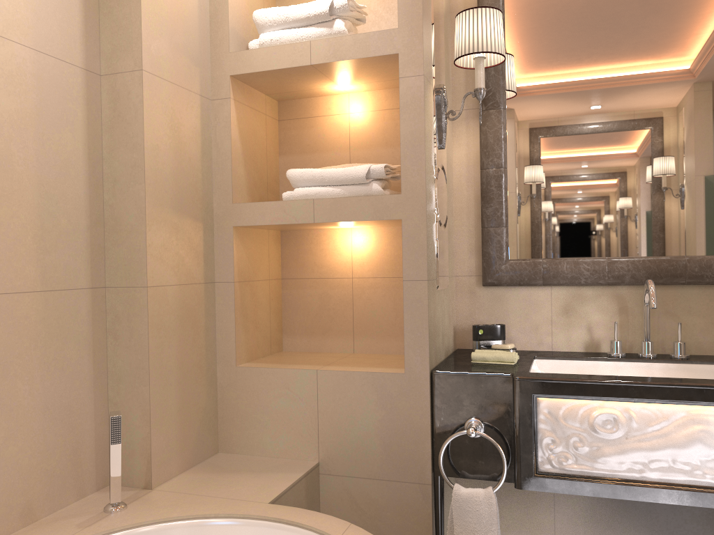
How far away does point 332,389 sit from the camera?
204cm

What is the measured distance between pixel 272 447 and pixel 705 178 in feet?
5.70

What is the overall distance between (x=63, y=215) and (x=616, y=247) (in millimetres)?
1799

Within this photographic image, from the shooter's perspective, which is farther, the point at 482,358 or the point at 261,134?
the point at 261,134

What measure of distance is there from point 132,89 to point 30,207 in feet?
1.54

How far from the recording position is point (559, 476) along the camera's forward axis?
1773 mm

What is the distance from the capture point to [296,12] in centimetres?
207

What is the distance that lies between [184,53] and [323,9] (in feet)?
1.56

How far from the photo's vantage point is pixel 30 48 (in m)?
1.62

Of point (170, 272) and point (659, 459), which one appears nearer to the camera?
point (659, 459)

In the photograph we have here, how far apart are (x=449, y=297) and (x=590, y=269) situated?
51 centimetres

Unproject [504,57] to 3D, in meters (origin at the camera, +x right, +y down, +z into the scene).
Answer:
(0.49, -0.70, 2.06)

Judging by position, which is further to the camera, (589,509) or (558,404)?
(589,509)

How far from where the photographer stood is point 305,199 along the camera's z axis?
6.75 ft

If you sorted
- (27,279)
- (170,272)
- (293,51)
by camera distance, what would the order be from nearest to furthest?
(27,279) < (170,272) < (293,51)

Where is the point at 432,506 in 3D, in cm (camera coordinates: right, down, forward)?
(24, 75, 194)

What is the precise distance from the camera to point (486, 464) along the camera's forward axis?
1880mm

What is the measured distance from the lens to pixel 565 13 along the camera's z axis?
2236 mm

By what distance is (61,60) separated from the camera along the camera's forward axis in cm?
172

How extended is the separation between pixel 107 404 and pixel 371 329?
3.20ft

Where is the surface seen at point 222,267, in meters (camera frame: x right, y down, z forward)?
(-0.47, 0.00, 2.16)

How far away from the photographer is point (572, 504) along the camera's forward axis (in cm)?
220

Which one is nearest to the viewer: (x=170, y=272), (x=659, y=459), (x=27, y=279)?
(x=27, y=279)
